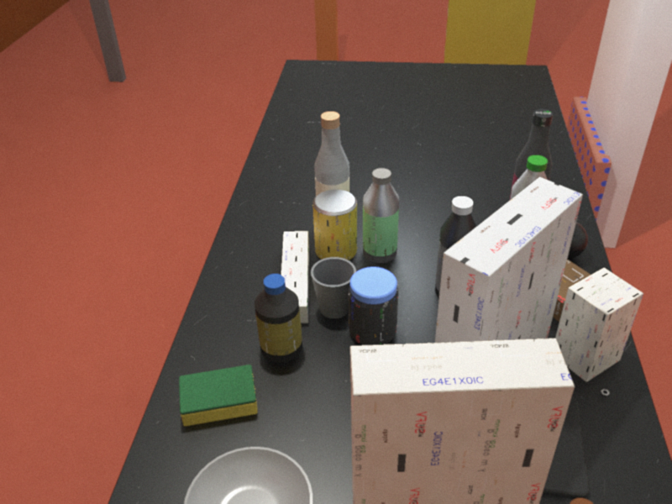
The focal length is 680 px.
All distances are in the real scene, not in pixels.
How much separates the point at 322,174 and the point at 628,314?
527mm

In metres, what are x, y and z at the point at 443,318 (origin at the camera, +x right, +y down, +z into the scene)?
(0.126, 0.078, 0.795)

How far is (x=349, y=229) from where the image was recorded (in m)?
1.14

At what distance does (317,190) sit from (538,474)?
66.9 centimetres

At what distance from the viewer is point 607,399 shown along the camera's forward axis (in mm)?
938

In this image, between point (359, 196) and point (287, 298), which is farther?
point (359, 196)

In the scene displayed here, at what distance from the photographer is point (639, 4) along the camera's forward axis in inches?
69.15

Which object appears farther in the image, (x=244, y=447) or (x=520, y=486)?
(x=244, y=447)

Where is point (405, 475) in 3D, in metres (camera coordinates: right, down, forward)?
(0.066, 0.211, 0.642)

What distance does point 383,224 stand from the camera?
112.5 centimetres

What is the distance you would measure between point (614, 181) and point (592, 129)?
18.3 cm

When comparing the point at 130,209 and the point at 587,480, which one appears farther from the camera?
the point at 130,209

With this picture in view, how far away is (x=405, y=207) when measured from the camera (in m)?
1.31

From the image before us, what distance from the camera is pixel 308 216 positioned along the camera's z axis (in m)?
1.29

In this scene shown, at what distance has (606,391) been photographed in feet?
3.10

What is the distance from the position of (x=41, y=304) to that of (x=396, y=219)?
1375 millimetres

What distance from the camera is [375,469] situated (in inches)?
25.03
